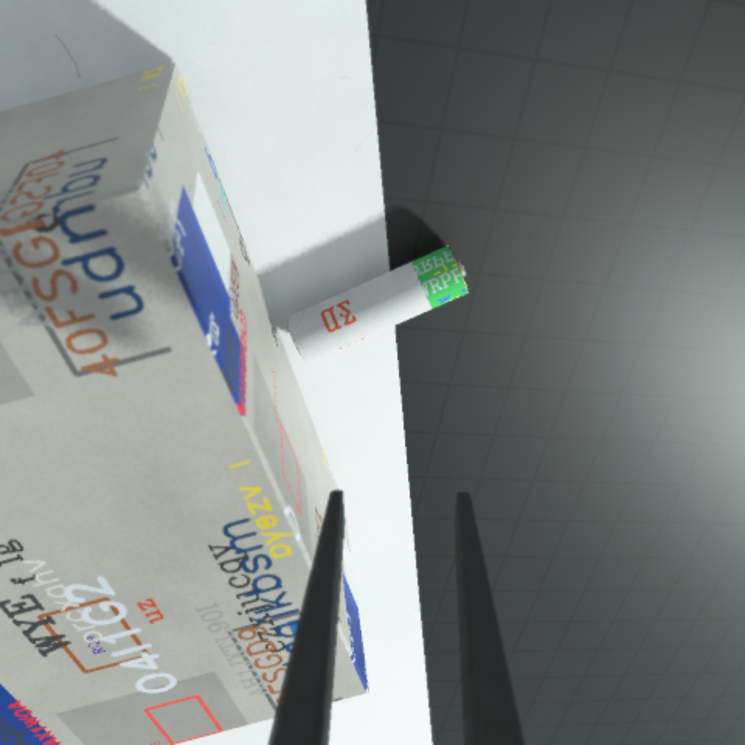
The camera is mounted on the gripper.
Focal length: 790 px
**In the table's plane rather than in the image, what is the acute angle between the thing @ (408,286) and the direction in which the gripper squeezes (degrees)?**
23 degrees

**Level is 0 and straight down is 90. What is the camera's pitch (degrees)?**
54 degrees

